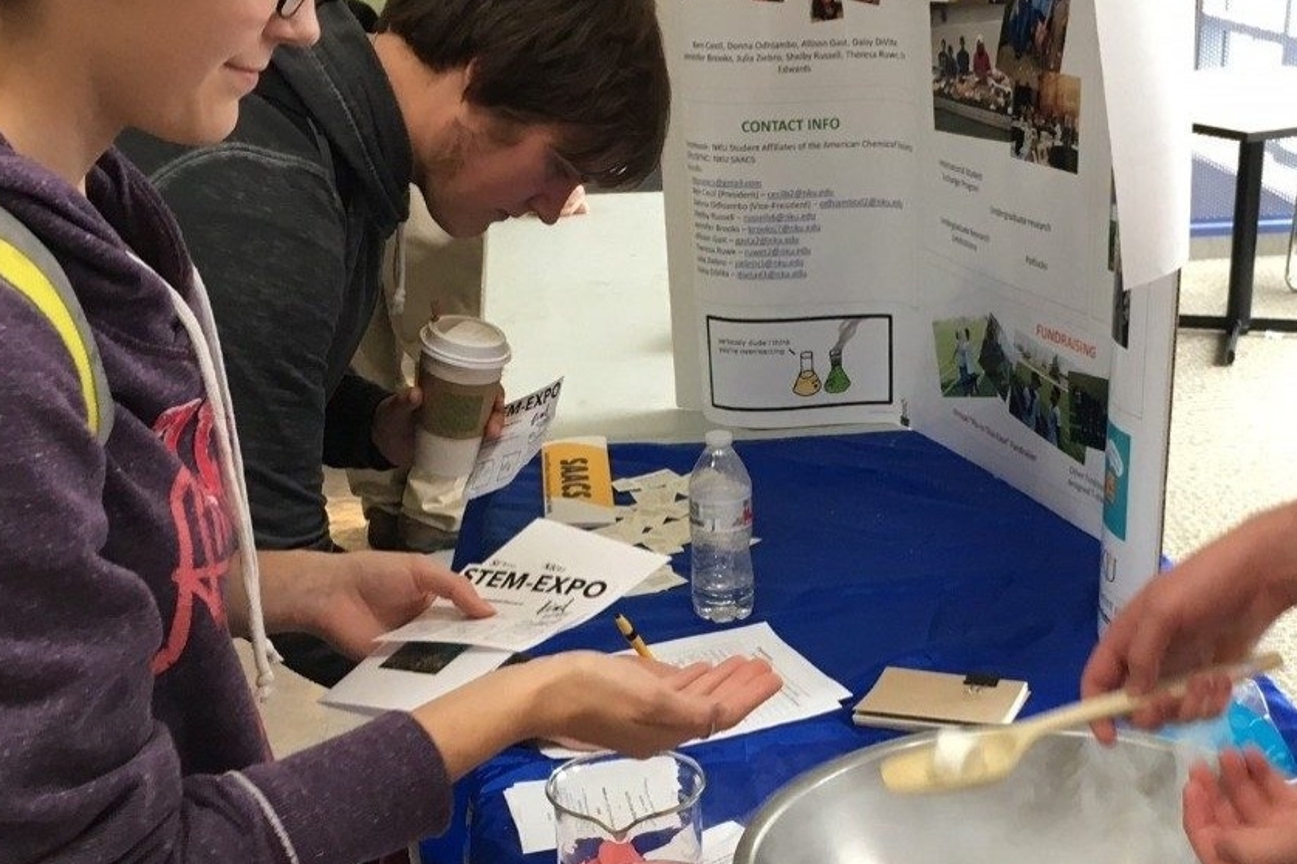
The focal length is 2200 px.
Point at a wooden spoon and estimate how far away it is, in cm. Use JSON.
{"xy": [1017, 737], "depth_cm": 154.1}
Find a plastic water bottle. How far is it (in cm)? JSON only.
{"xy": [720, 534], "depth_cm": 215.0}
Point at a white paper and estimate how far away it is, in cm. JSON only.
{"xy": [1147, 75], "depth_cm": 185.2}
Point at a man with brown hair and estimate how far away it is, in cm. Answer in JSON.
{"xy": [361, 160], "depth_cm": 200.8}
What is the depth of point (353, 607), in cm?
191.0
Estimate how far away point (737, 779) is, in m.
1.830
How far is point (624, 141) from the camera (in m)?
2.130
